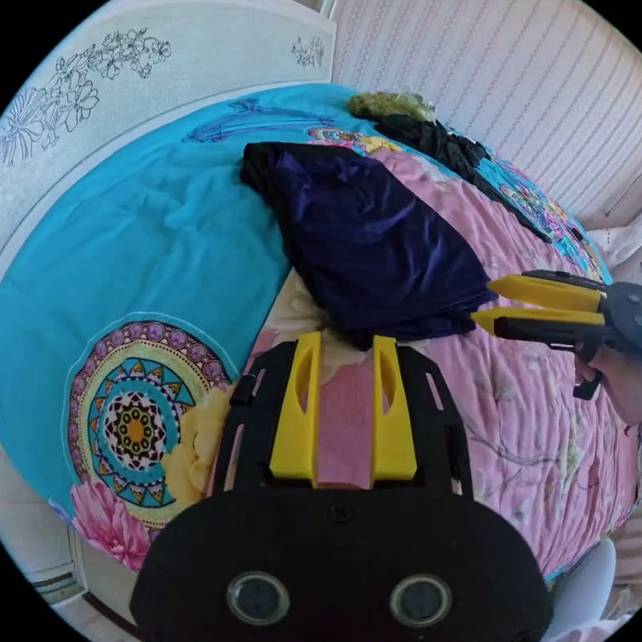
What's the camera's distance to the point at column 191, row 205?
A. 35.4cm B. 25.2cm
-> B
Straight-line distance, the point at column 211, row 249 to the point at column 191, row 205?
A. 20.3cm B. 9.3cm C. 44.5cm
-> B
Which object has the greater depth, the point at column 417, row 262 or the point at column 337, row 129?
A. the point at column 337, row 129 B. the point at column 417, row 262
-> A
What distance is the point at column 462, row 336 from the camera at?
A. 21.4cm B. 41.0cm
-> A
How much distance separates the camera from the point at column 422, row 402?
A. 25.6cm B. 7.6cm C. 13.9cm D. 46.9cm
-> B
